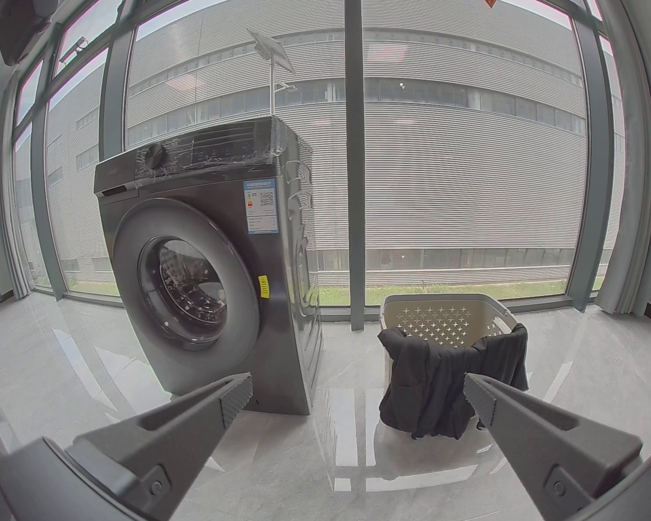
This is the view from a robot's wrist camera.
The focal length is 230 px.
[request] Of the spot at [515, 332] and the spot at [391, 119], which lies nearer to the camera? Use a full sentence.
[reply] Of the spot at [391, 119] and the spot at [515, 332], the one nearer the lens is the spot at [515, 332].
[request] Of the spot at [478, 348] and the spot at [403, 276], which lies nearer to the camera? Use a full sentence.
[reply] Of the spot at [403, 276] and the spot at [478, 348], the one nearer the lens is the spot at [478, 348].
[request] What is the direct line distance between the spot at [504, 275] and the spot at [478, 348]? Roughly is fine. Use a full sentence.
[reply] The segment joining the spot at [504, 275] and the spot at [478, 348] has a length of 92 centimeters.
